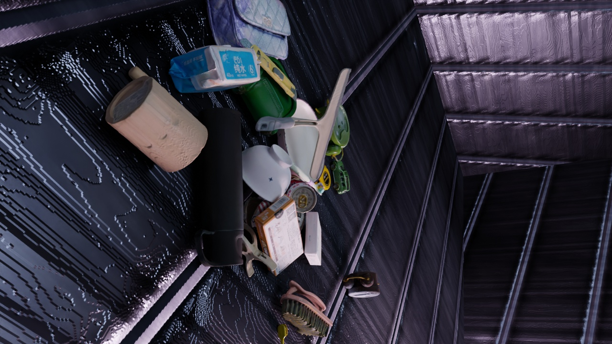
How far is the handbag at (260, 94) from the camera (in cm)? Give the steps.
Opposite edges: (261, 67), (292, 114)
Real size across the line of sight ~ 11.0 cm
Size in the image = sqrt((292 - 261)**2 + (114 - 67)**2) = 56 px
Focal length ~ 440 px
Depth = focal length * real size / size in the image = 440 * 11.0 / 56 = 86.4 cm
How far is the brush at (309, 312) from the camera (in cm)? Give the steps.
Opposite edges: (281, 296), (330, 328)
Real size across the line of sight ~ 11.7 cm
Size in the image = sqrt((330 - 281)**2 + (328 - 296)**2) = 59 px
Depth = focal length * real size / size in the image = 440 * 11.7 / 59 = 87.3 cm
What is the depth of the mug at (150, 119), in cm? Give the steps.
Opposite edges: (119, 91), (196, 157)
Real size across the line of sight ~ 13.7 cm
Size in the image = sqrt((196 - 119)**2 + (157 - 91)**2) = 101 px
Depth = focal length * real size / size in the image = 440 * 13.7 / 101 = 59.7 cm
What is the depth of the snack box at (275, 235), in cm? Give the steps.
Opposite edges: (286, 195), (275, 275)
Real size across the line of sight ~ 14.5 cm
Size in the image = sqrt((286 - 275)**2 + (275 - 195)**2) = 81 px
Depth = focal length * real size / size in the image = 440 * 14.5 / 81 = 78.8 cm
